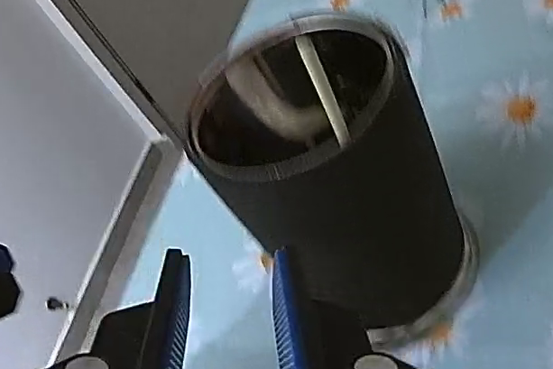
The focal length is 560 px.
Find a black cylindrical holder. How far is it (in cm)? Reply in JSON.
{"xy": [335, 176], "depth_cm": 20.9}
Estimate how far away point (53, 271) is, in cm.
164.7
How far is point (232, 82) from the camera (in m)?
0.282
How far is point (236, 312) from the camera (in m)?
0.371
